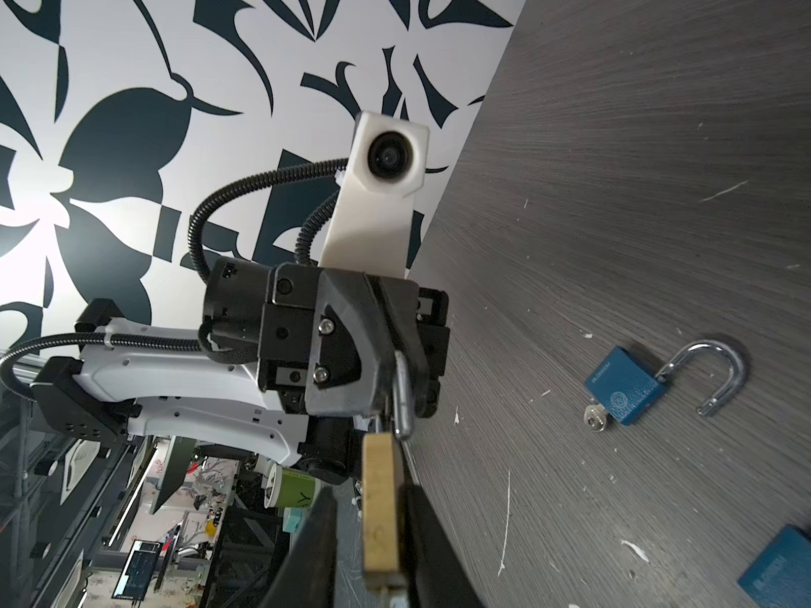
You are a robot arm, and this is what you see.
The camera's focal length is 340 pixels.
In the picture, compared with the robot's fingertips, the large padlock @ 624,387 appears higher.
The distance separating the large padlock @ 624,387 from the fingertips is 21.1 cm.
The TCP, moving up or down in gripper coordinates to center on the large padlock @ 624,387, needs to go 5.6 cm down.
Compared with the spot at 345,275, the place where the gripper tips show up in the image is lower.
